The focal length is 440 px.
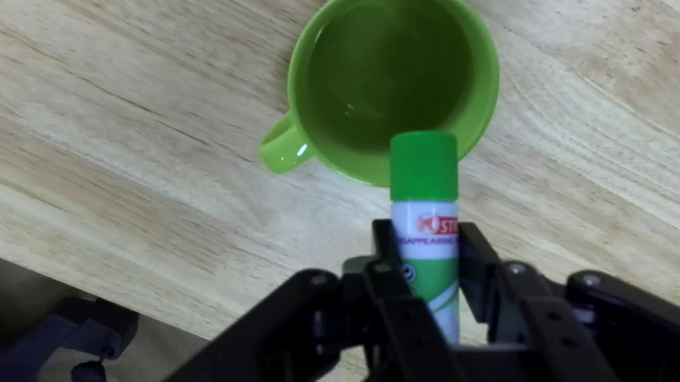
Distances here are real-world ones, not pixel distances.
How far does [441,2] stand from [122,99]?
216 millimetres

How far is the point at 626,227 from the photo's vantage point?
11.98 inches

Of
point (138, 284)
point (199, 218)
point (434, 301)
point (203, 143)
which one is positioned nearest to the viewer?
point (434, 301)

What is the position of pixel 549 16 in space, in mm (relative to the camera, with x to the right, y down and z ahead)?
(119, -99, 248)

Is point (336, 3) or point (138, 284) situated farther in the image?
point (138, 284)

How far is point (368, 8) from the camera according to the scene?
0.246m

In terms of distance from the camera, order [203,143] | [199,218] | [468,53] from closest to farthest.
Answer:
[468,53], [203,143], [199,218]

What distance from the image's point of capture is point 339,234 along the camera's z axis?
32.3 cm

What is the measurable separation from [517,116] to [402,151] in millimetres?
147

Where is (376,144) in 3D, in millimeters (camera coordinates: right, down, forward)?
(19, -25, 234)

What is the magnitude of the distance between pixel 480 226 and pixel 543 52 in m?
0.122

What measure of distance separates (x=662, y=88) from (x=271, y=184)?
254 mm

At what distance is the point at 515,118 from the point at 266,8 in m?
0.166

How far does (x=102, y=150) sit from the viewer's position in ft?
1.001

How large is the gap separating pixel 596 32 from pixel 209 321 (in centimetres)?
35.0

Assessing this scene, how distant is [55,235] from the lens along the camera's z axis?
13.40 inches

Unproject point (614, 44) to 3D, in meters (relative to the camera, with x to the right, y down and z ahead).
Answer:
(0.159, -0.085, 0.252)

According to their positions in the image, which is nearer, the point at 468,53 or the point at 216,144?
the point at 468,53

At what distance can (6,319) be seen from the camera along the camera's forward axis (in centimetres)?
130.4

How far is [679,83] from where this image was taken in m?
0.259

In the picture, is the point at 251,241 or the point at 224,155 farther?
the point at 251,241

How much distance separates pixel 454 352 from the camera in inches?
3.68

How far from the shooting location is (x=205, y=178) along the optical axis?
309 millimetres
